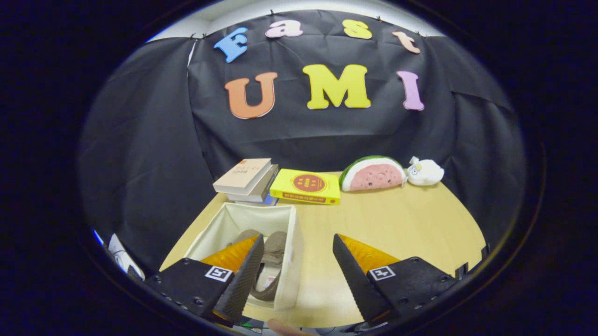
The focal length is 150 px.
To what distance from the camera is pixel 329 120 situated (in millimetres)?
780

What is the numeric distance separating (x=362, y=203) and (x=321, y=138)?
1.552 ft

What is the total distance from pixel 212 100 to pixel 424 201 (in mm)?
1338

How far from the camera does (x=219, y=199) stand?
600mm

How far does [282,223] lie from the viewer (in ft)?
1.083

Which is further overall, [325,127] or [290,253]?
[325,127]

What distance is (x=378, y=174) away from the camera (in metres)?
0.550

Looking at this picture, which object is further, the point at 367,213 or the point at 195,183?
the point at 195,183

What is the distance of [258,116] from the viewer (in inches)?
31.51

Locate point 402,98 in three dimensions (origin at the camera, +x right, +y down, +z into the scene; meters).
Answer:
(0.588, -0.491, 0.637)

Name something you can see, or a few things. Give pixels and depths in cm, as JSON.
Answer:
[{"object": "small white plush", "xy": [423, 171], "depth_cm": 50.4}, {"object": "yellow book", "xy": [306, 187], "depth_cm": 56.2}, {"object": "watermelon plush", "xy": [371, 173], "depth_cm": 55.4}, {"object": "storage box", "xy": [291, 262], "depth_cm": 20.7}]

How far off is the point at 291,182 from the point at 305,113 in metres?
0.463

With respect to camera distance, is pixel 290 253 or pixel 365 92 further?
pixel 365 92

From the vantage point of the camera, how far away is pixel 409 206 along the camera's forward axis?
0.462 metres

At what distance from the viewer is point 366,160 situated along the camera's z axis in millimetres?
586

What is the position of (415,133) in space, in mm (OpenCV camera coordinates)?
(712, -269, 729)

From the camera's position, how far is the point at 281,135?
2.741 ft

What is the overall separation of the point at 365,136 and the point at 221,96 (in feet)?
3.107
